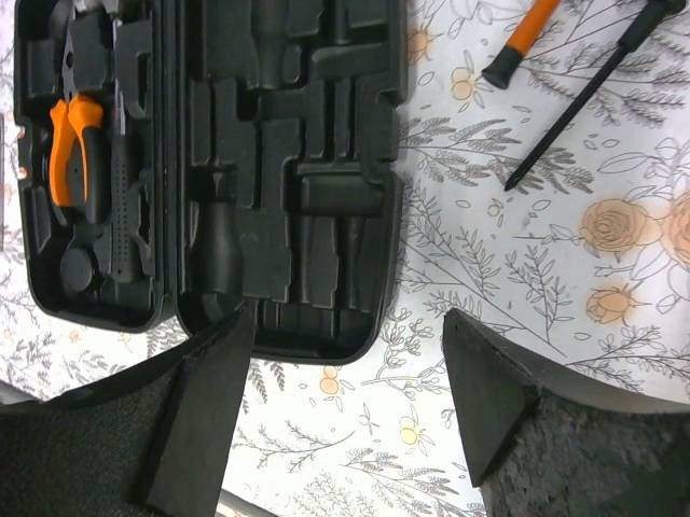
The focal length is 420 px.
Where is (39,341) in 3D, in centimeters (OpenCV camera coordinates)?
(-28.3, 7.2, 38.1)

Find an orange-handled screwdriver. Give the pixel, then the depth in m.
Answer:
(523, 39), 0.204 m

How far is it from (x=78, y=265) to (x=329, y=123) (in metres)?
0.234

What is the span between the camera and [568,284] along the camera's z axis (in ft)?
0.707

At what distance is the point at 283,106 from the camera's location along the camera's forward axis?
0.256 metres

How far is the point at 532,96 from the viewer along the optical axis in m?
0.215

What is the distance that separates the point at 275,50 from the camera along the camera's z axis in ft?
0.821

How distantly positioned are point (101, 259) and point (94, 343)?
87 mm

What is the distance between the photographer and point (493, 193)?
0.226 meters

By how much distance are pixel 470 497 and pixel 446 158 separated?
0.195 m

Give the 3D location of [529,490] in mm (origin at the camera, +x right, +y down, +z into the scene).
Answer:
(34, 42, 78)

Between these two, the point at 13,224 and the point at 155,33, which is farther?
the point at 13,224

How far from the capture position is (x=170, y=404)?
8.2cm

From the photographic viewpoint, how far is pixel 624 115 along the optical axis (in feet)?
0.657

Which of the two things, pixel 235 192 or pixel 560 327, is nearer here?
pixel 560 327

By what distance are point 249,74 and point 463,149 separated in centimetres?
13.7

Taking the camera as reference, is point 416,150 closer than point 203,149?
Yes

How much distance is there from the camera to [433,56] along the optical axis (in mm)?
231
